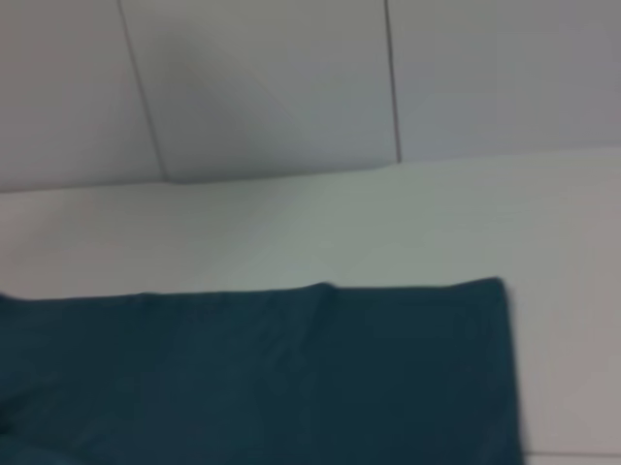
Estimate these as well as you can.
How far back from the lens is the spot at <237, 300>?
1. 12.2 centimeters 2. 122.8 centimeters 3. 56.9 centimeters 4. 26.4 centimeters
3
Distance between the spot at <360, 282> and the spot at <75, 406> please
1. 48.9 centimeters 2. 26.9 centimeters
2
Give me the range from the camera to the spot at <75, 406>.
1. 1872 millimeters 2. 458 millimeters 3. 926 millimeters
2
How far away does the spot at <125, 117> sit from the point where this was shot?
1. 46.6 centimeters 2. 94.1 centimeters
2
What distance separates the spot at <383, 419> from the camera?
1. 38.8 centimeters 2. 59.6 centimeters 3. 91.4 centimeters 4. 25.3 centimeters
1
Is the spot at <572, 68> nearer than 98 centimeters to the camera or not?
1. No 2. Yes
2
